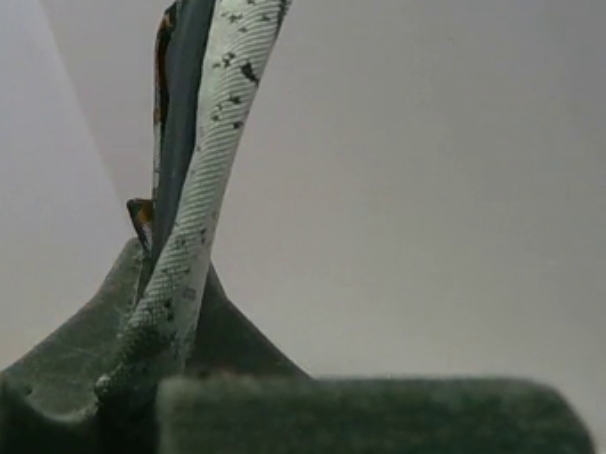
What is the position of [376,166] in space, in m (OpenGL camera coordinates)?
(0.083, 0.071, -0.825)

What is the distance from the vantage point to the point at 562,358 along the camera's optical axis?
0.844 meters

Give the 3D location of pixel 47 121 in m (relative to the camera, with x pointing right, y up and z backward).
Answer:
(-0.367, 0.150, -0.959)

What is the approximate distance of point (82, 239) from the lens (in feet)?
3.402

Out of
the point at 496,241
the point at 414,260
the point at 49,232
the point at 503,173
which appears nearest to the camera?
the point at 503,173

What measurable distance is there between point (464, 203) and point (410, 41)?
19.1 centimetres

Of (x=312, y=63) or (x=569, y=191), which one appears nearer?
(x=569, y=191)

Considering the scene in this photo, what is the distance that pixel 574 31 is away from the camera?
25.26 inches

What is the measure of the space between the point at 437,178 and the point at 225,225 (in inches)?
13.23

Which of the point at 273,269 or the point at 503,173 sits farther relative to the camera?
the point at 273,269

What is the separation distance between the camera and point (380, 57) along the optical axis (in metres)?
0.748

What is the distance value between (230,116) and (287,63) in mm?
742

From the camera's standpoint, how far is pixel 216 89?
8.4 cm

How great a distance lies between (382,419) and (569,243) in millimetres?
775

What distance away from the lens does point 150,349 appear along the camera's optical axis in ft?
0.282

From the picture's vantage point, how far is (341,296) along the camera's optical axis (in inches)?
37.95

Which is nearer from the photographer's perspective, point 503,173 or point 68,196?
point 503,173

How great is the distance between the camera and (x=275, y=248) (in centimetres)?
97.9

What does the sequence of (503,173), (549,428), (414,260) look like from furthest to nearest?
(414,260)
(503,173)
(549,428)

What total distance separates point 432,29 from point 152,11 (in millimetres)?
361

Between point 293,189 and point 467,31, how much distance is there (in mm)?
313

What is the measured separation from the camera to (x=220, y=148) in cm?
8.5

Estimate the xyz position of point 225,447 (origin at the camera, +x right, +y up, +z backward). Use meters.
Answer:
(-0.004, -0.010, -0.032)
